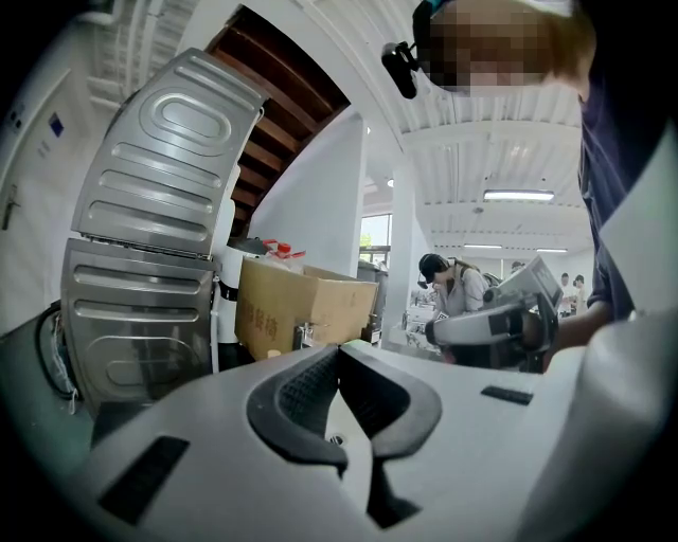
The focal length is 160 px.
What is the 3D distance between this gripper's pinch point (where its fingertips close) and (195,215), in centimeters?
58.9

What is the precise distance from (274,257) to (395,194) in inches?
69.10

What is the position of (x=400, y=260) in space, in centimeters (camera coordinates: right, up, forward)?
(69.7, 10.3, 170.4)

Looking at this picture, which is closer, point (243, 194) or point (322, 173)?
point (322, 173)

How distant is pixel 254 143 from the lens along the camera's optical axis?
1.210 m

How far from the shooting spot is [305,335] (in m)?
0.409

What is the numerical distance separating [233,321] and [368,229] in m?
3.351

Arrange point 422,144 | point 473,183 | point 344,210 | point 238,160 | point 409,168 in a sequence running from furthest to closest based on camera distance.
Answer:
1. point 473,183
2. point 409,168
3. point 422,144
4. point 238,160
5. point 344,210

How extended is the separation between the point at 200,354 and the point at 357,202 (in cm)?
121.5

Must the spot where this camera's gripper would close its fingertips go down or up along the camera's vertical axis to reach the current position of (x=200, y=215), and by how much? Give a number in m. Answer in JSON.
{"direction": "up", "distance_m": 0.231}

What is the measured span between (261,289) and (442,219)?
4.352 metres

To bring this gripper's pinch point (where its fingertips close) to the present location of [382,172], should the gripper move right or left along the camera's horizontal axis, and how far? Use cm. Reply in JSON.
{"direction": "right", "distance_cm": 62.9}

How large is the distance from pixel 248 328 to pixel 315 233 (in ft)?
2.919

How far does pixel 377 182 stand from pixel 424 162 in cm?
77.6

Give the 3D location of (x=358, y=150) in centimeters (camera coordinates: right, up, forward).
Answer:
(17.0, 100.3, 114.9)

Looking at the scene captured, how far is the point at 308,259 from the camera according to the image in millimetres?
1309

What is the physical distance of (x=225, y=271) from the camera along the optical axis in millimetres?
1001

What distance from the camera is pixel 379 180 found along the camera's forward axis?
7.399 ft

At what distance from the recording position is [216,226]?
0.459 metres

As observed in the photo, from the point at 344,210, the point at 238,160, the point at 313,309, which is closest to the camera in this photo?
the point at 313,309

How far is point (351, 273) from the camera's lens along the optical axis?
1.088m

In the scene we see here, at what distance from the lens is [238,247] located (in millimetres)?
1070

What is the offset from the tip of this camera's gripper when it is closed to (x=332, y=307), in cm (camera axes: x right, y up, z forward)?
(-3.0, -8.1, 45.4)

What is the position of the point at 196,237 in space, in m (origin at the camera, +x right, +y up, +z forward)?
(-0.452, 0.104, 0.405)

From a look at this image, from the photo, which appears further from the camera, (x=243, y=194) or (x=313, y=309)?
(x=243, y=194)

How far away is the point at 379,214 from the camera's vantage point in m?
3.548

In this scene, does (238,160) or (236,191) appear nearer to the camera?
(238,160)
